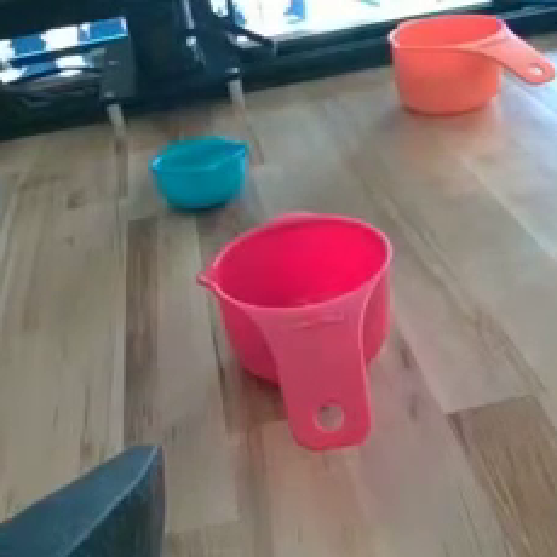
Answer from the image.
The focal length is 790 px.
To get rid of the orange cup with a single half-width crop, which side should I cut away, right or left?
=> right
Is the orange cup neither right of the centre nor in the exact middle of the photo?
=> no
